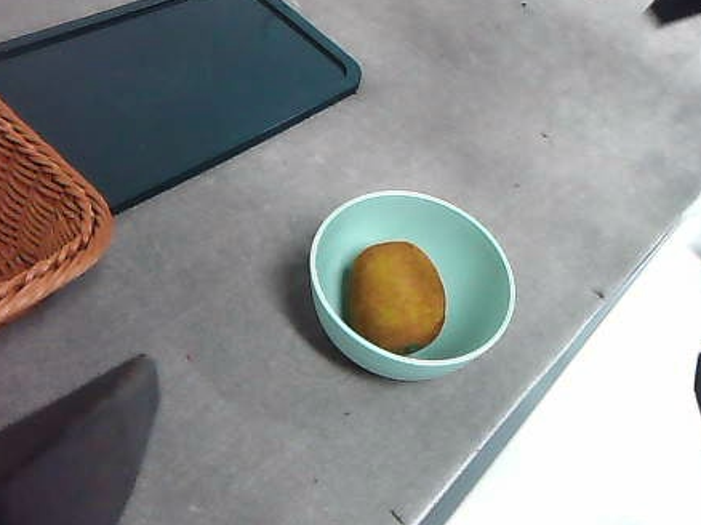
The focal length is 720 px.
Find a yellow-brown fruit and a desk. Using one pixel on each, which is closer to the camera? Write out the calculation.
Yellow-brown fruit: at (396, 296), depth ≈ 41.0 cm
Desk: at (546, 52), depth ≈ 71.4 cm
Compare the depths: 41.0 < 71.4
Answer: yellow-brown fruit
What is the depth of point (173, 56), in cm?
55.0
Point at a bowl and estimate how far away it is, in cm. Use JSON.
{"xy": [474, 268], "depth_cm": 45.2}
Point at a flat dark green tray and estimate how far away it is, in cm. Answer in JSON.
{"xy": [162, 84], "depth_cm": 52.9}
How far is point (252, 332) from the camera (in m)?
0.421
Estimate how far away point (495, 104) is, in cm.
63.5
